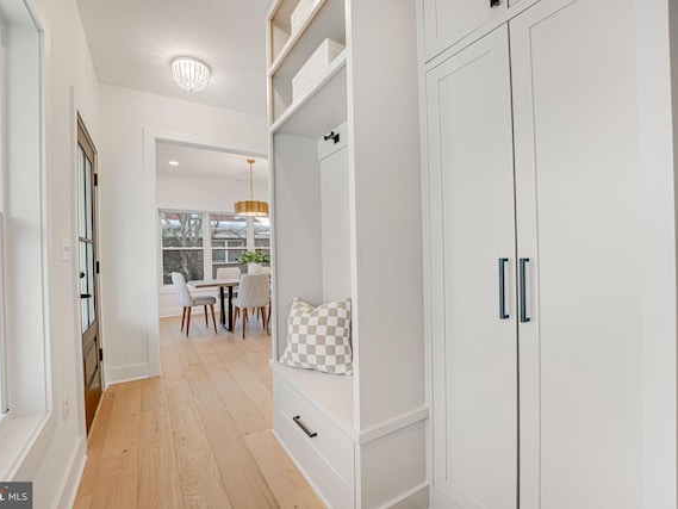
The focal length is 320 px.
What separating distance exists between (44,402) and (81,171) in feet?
5.31

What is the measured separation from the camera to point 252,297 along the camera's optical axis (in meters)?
4.28

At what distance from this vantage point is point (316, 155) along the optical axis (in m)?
2.12

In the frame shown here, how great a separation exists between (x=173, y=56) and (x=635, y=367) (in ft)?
10.3

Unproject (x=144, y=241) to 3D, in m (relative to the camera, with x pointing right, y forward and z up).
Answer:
(-1.76, 2.88, 0.12)

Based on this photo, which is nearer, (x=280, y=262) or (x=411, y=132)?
(x=411, y=132)

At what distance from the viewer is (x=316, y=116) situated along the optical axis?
176cm

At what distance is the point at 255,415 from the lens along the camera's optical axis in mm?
2186

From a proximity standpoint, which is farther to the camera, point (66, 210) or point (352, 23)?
point (66, 210)

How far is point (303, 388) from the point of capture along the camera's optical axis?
161 cm

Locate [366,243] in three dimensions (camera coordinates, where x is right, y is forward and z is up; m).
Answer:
(0.11, 1.26, 0.04)

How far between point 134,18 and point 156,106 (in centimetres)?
100

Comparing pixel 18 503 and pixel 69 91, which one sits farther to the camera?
pixel 69 91

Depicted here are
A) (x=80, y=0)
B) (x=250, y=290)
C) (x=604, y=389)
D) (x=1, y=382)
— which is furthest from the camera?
(x=250, y=290)

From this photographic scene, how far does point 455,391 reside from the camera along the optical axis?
50.9 inches

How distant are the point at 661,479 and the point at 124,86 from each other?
12.8 ft

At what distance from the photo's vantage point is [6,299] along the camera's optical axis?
1.13 m

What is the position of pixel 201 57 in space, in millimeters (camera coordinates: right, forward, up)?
(-1065, 2471, 1525)

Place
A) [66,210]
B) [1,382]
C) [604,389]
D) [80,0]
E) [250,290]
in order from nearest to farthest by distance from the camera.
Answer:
[604,389] → [1,382] → [66,210] → [80,0] → [250,290]

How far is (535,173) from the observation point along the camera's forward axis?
1.04 metres

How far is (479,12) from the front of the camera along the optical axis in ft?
3.79

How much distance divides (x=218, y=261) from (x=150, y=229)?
3702 millimetres

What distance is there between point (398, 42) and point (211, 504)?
7.05 feet
